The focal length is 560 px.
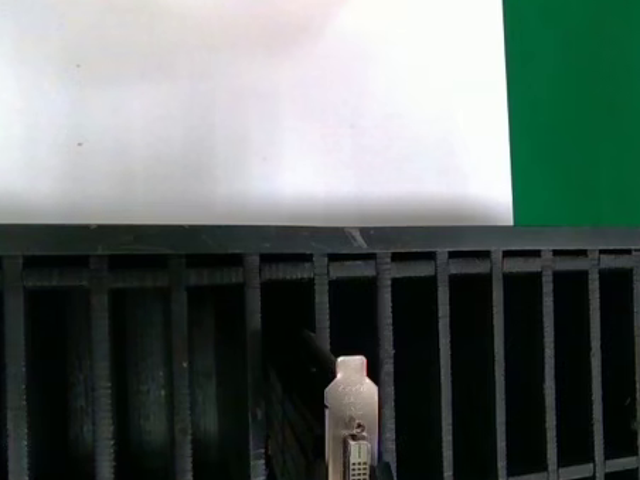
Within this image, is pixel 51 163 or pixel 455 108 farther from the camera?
pixel 455 108

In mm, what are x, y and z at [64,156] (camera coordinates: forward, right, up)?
(384, -176, 57)

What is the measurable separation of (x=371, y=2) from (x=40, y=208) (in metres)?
0.306

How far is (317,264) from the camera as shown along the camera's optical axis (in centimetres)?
31.4

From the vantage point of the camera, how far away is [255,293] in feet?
0.987

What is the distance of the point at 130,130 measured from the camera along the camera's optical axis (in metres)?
0.399

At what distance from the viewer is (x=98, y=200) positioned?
0.388 meters

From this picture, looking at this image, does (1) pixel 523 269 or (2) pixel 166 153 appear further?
(2) pixel 166 153

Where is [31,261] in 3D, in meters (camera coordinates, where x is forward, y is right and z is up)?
(0.268, -0.140, -0.010)

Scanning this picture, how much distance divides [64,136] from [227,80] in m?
0.123

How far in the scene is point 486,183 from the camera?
49.5 centimetres

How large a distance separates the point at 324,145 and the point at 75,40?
0.633 feet

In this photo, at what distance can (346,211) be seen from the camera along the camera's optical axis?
0.449 meters

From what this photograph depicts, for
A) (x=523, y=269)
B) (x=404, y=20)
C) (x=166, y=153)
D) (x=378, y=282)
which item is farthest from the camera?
(x=404, y=20)

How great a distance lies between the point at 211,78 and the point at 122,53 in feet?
0.211

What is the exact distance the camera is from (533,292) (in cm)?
36.7

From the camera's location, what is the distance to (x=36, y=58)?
0.383 m
